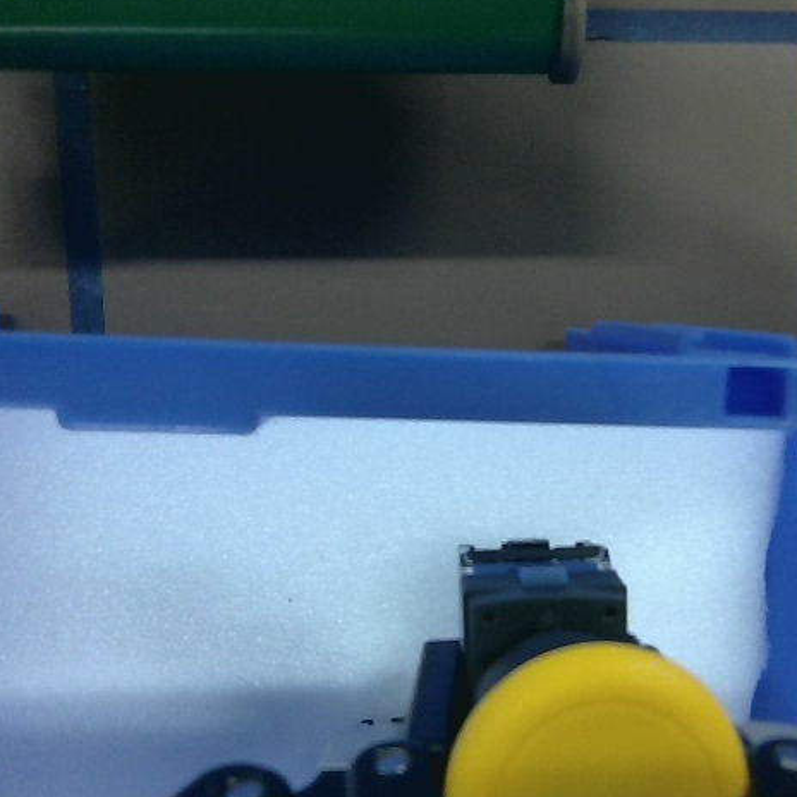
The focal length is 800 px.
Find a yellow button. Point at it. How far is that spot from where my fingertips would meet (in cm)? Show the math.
Where the fingertips would meet: at (543, 689), depth ≈ 16.0 cm
Yellow button: at (596, 727), depth ≈ 11.5 cm
Ahead = object depth − fingertip depth = 11.5 − 16.0 = -4.5 cm
Right of the fingertips ≈ 0.4 cm
Down from the fingertips ≈ -1.1 cm
Distance = √(ahead² + right² + down²) = √((-4.5)² + 0.4² + (-1.1)²) = 4.6 cm
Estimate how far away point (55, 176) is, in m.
0.25
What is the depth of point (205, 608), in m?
0.24
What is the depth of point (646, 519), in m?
0.25
